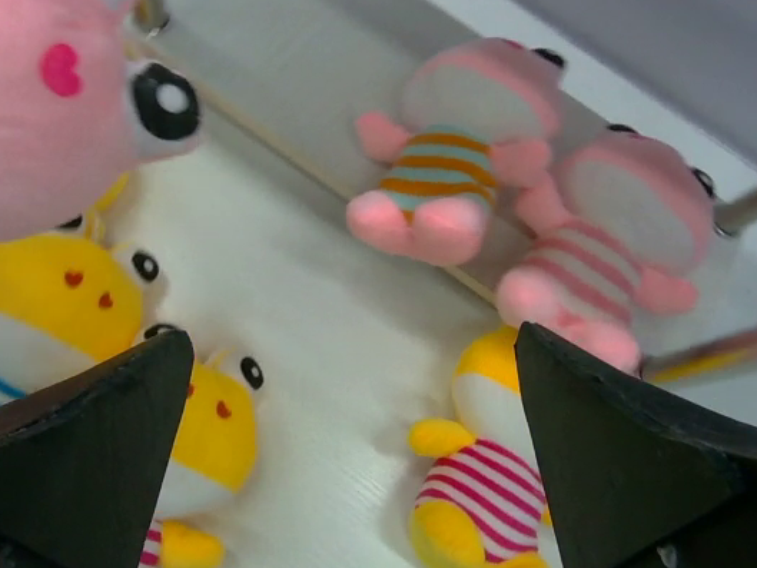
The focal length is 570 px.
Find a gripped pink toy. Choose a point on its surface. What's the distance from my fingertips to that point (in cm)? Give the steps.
Where the fingertips would meet: pixel (352, 339), depth ≈ 14.9 cm
Gripped pink toy: pixel (478, 105), depth ≈ 35.9 cm
Forward = object depth − fingertip depth = 35.9 − 14.9 = 21.0 cm
Right of the fingertips ≈ 7.3 cm
Down from the fingertips ≈ -12.1 cm
Total distance = √(forward² + right² + down²) = √(21.0² + 7.3² + (-12.1)²) = 25.3 cm
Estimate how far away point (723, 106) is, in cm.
56.5
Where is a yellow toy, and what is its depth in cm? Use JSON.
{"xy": [481, 505], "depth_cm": 34.8}
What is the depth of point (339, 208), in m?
0.474
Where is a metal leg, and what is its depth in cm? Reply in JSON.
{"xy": [736, 215], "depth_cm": 44.1}
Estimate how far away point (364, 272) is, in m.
0.457
